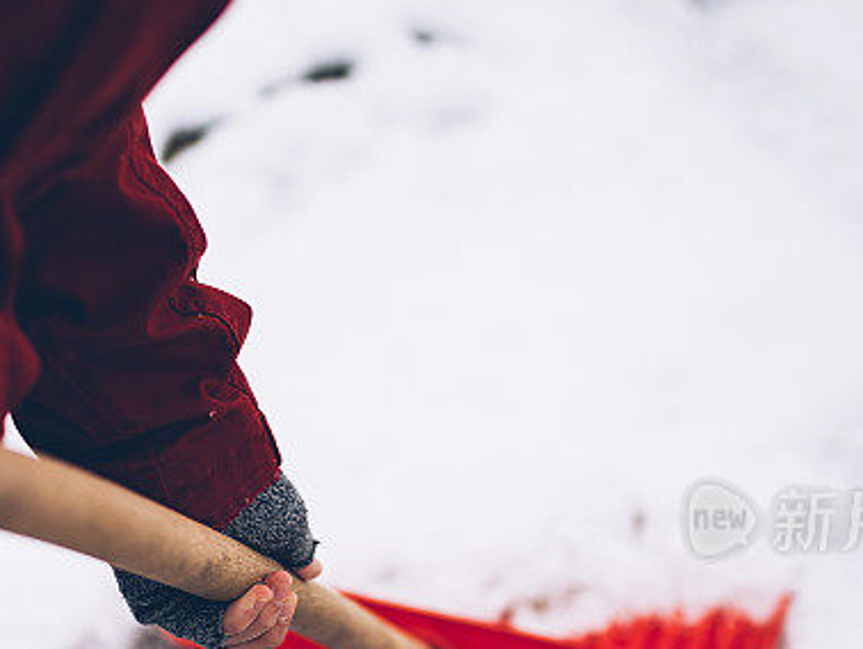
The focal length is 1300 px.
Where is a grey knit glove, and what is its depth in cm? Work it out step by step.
Position in the image: (249, 529)
Edge pixels: (144, 625), (304, 506)
Size in pixels = sqrt((304 - 144)**2 + (625 - 506)**2) = 199 px
Actual size ~ 14.0 cm
Depth = focal length * actual size / size in pixels = 1300 * 14.0 / 199 = 91.5 cm
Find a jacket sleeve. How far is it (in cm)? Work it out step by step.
Position in the image: (138, 339)
Edge pixels: (78, 165), (215, 526)
Size in pixels = sqrt((215 - 78)**2 + (526 - 165)**2) = 386 px
Actual size ~ 23.2 cm
Depth = focal length * actual size / size in pixels = 1300 * 23.2 / 386 = 78.1 cm
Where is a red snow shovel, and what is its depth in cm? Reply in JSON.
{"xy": [160, 545], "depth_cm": 78.1}
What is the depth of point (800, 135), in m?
1.738
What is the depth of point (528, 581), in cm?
139.5
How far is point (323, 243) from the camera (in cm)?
174.3
